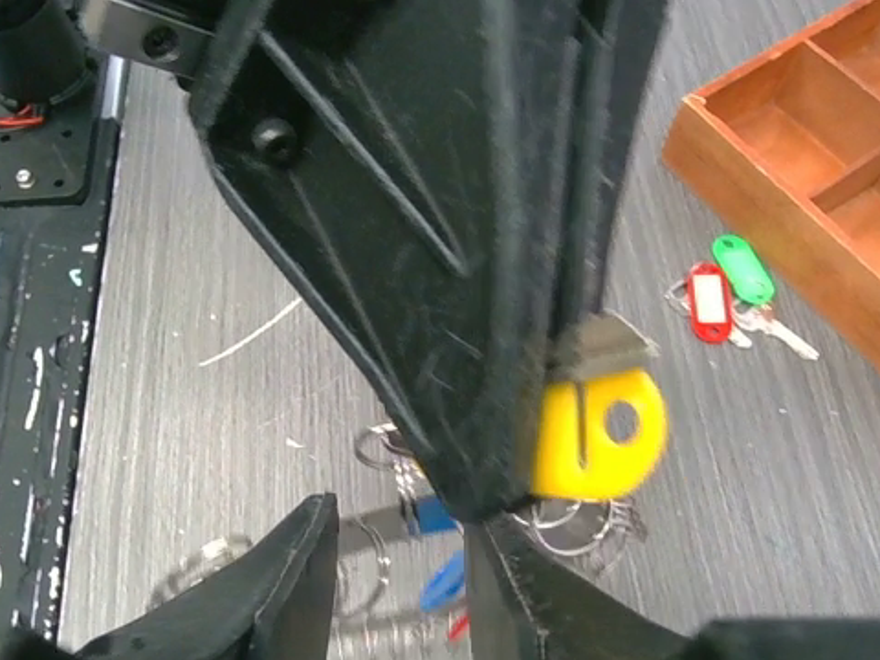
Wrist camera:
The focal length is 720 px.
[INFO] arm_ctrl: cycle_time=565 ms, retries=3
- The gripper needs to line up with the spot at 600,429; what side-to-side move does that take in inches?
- Right: 1.1in
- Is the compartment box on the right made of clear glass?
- No, it looks like brown wood.
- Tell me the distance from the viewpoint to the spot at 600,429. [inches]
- 3.9in
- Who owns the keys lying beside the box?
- Can't tell from the photo.
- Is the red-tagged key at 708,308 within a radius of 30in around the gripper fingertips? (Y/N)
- Y
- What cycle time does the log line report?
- 565 ms
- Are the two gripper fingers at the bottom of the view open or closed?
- They are open, with a gap between them.
